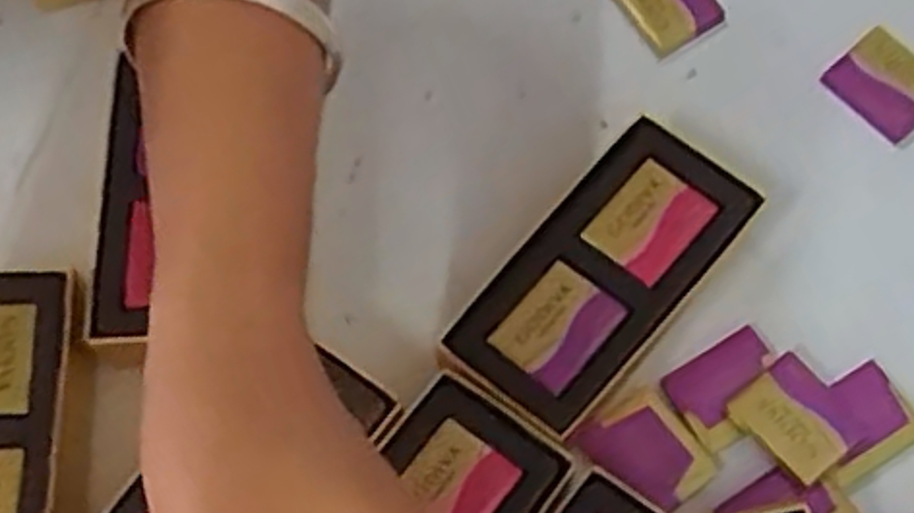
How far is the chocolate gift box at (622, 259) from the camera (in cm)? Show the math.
Endpoints: (703, 155), (499, 398)
Real span: about 11.2 cm
Span in the image = sqrt((703 - 499)^2 + (398 - 155)^2) = 317 px
Focal length: about 1080 px
Distance = focal length * real span / span in the image = 1080 * 11.2 / 317 = 38.2 cm
